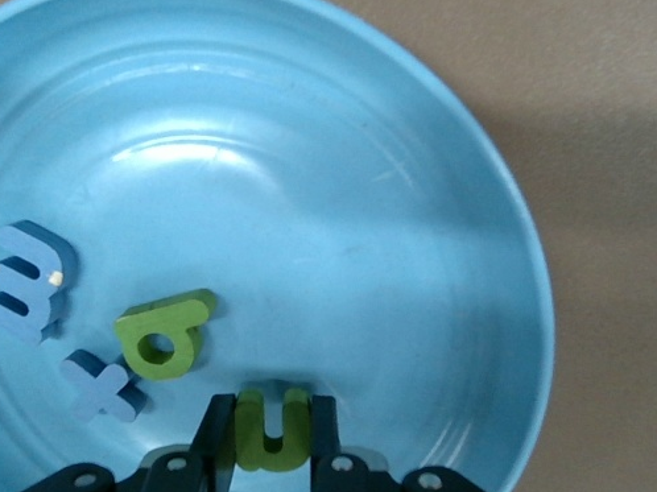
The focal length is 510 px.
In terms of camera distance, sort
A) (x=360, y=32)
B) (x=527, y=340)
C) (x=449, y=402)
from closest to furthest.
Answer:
(x=360, y=32) < (x=527, y=340) < (x=449, y=402)

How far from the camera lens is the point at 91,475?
107 millimetres

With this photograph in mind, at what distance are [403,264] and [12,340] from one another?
0.133 m

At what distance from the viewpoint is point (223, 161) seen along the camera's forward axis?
5.84 inches

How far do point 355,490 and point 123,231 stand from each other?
10.2cm

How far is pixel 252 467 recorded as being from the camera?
0.145 m

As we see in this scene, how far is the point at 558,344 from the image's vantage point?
161 millimetres

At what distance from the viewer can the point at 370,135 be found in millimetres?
140

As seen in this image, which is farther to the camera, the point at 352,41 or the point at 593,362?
the point at 593,362

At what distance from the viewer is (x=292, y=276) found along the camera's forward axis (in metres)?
0.156

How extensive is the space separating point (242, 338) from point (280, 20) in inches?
3.72

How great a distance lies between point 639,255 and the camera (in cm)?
15.2

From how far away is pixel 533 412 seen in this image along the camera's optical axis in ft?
0.453

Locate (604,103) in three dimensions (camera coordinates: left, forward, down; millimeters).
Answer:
(-75, 142, -39)

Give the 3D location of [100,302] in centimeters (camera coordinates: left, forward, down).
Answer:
(7.4, 16.2, 1.8)

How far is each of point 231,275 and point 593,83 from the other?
0.115m

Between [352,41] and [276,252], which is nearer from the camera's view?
[352,41]

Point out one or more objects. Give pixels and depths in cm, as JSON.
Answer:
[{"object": "green rounded letter", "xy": [164, 335], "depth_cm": 16.2}, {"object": "blue plate", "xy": [405, 165], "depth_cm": 14.2}]
